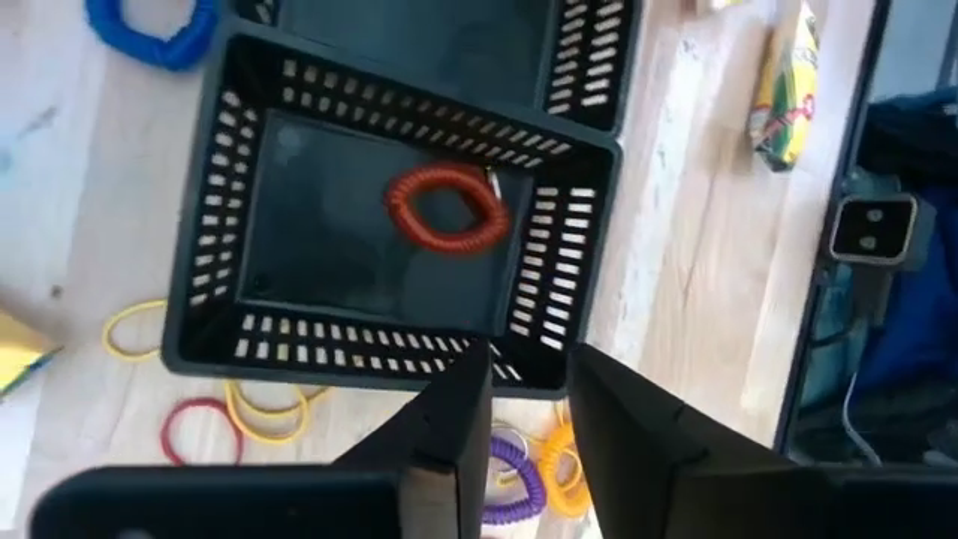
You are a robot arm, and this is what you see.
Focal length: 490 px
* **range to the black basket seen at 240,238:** 19.8 centimetres.
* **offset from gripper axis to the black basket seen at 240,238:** 11.0 centimetres left and 0.1 centimetres up.
